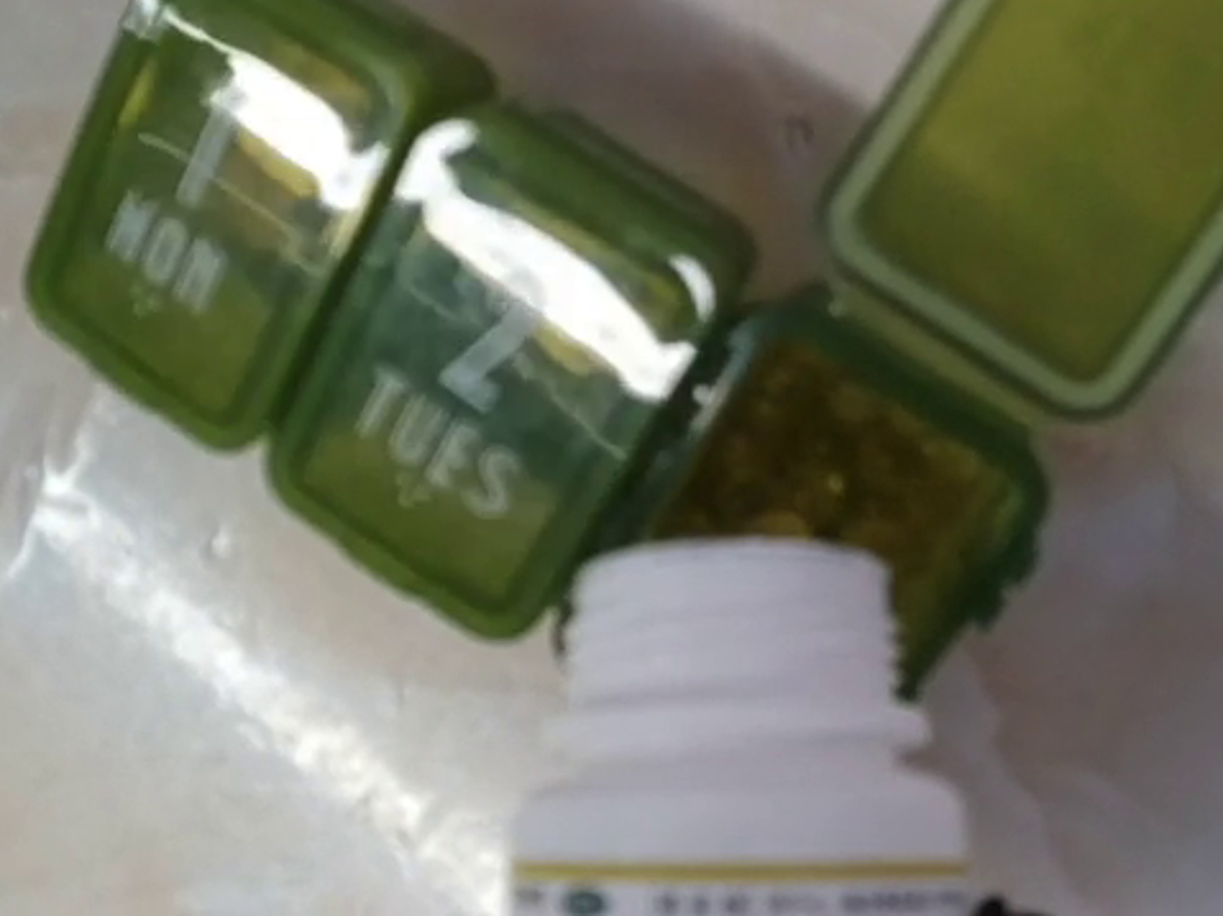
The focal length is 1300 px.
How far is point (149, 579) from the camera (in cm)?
13.5
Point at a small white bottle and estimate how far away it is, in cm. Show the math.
Location: (735, 730)
Edge pixels: (559, 727), (927, 727)
Size in the image = 927 - 559 = 368 px
Physical size ≈ 2.6 cm
Distance = focal length · physical size / size in the image = 1300 · 2.6 / 368 = 9.2 cm
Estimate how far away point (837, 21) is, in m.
0.127
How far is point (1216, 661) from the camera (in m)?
0.123
